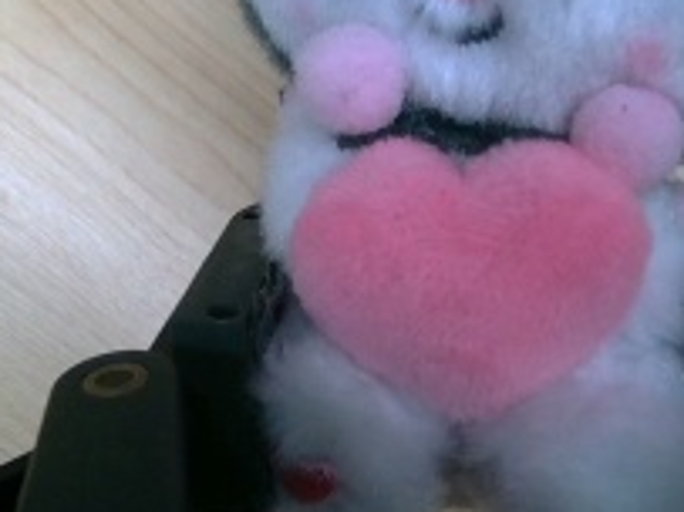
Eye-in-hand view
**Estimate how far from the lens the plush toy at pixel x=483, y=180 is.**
68 mm

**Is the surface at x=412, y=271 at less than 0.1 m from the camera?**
Yes

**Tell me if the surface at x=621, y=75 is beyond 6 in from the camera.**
No

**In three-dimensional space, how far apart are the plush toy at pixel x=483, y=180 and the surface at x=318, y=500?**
36 mm

